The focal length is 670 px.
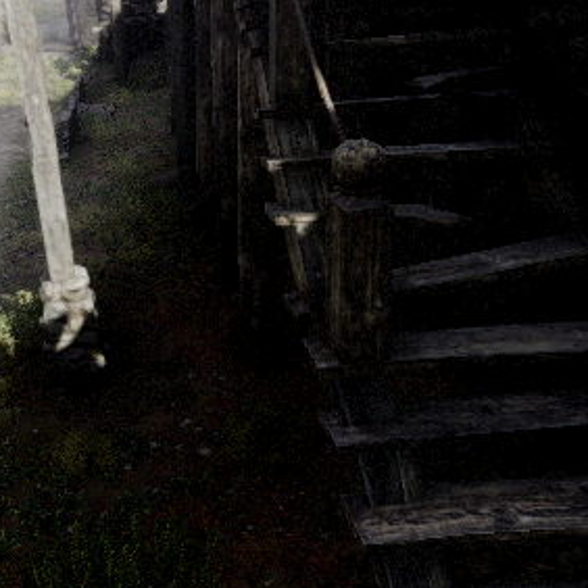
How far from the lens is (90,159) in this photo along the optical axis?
54.4ft

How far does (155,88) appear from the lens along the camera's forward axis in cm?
2406

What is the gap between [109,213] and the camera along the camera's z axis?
12.5 metres

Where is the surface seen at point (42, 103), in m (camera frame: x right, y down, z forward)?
(-2.66, -2.03, 6.55)

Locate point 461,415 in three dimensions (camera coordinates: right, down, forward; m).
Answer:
(0.93, 0.70, 4.34)

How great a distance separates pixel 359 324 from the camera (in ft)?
13.6

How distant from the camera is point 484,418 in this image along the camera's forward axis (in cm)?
432

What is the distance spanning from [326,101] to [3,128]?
18.3 meters

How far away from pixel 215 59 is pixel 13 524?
20.4ft

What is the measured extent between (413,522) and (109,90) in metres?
23.5

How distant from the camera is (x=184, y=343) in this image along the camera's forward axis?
858 cm

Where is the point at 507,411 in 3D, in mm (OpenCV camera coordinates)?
(1198, 671, 4379)

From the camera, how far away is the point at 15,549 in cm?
542

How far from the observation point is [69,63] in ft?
89.3

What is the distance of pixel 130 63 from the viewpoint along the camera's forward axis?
93.4 ft

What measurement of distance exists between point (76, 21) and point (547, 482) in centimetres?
3510
